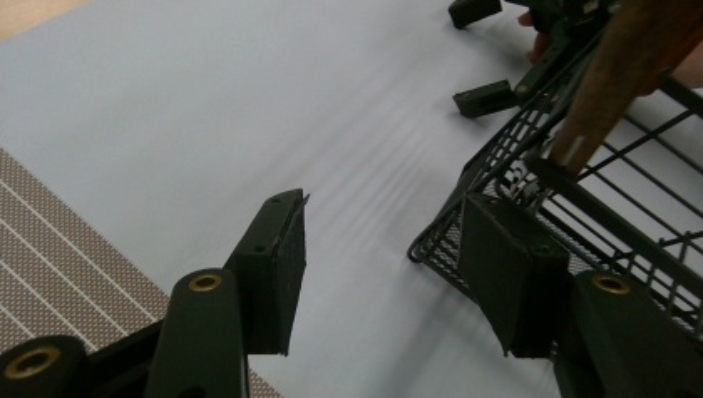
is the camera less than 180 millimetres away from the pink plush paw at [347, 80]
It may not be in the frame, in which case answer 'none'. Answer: none
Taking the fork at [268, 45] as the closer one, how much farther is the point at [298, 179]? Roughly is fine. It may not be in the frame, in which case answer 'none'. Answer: none
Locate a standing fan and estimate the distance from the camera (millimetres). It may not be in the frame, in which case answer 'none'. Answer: none
